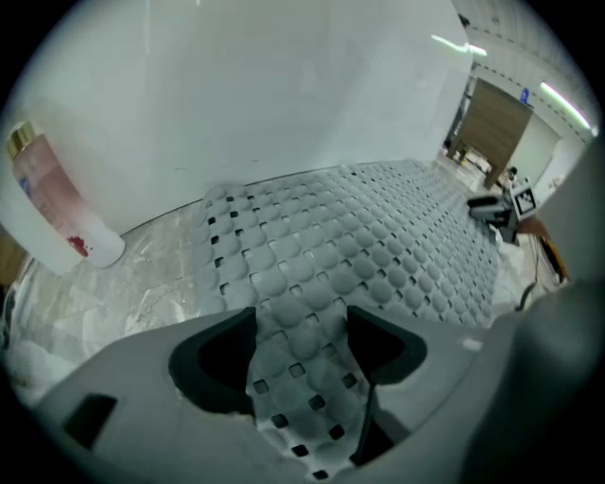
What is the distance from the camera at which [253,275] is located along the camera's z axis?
0.125 meters

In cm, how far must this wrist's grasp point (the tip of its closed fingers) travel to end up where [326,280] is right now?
2.9

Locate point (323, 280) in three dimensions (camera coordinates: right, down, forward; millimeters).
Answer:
(20, 38, 129)

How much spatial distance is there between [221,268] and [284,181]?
0.148 metres

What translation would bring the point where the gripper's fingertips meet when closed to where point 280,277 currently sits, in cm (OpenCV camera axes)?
(-2.9, -1.9, 1.7)

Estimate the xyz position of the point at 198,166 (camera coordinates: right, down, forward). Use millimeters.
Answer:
(-127, -89, 141)

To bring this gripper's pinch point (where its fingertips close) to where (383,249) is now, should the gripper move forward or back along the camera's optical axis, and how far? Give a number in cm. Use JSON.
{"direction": "forward", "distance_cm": 4.4}

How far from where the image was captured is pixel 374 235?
16.4 cm

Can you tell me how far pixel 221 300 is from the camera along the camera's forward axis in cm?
11.1

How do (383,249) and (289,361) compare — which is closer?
(289,361)

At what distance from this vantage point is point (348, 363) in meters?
0.090

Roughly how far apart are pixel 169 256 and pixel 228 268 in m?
0.082

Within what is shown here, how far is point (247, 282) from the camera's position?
0.122m

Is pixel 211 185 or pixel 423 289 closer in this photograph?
pixel 423 289

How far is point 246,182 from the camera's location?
0.636ft

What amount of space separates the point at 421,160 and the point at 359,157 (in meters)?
0.364

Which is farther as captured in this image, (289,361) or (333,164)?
(333,164)

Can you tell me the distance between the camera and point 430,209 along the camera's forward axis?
0.217m

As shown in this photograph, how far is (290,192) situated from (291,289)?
13.1cm

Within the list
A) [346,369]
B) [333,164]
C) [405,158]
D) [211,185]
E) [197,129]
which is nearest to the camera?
[346,369]

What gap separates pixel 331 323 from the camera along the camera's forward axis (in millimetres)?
108

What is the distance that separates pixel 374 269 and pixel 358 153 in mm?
240

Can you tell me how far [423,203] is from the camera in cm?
22.5

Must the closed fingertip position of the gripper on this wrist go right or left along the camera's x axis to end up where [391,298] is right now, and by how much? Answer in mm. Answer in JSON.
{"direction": "right", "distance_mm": 81}

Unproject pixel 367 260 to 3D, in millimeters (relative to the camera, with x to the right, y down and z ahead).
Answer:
(69, 23, 144)

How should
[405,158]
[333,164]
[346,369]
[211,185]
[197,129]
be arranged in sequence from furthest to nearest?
[405,158] → [333,164] → [211,185] → [197,129] → [346,369]

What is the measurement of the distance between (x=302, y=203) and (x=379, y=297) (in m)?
0.140
